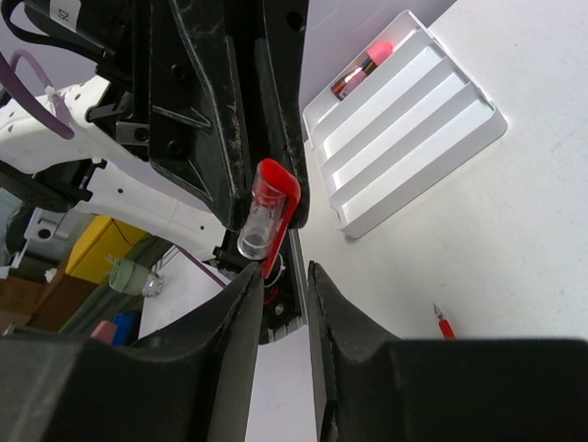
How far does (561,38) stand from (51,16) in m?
0.542

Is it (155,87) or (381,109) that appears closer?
(155,87)

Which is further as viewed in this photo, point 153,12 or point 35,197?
point 35,197

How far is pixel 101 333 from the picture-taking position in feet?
9.479

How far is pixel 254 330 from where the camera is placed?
0.130 meters

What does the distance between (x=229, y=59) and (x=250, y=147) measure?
2.9 centimetres

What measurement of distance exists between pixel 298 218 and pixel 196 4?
0.081 metres

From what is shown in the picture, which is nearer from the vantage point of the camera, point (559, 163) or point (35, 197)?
point (559, 163)

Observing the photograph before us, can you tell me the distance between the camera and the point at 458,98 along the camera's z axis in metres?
0.525

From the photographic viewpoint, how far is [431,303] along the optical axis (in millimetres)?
448

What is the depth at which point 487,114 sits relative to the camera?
1.646 feet

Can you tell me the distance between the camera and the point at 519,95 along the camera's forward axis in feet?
1.570

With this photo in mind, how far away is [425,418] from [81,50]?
0.933ft

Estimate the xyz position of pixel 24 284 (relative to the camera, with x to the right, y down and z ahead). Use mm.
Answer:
(-3191, 745, 4560)

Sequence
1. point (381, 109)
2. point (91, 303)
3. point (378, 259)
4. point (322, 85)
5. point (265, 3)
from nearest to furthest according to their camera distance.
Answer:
1. point (265, 3)
2. point (378, 259)
3. point (381, 109)
4. point (322, 85)
5. point (91, 303)

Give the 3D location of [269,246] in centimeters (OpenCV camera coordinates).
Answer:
(-0.7, 0.8, 11.6)

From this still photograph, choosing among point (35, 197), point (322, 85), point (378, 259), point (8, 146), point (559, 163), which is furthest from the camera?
point (322, 85)

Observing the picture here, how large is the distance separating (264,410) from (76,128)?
45.5 cm

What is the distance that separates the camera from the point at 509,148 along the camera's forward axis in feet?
1.503

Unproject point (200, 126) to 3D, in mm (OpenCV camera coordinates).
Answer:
(-34, -34, 139)

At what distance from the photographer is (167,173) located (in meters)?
0.155

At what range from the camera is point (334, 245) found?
0.616m

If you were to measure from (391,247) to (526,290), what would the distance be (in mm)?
184
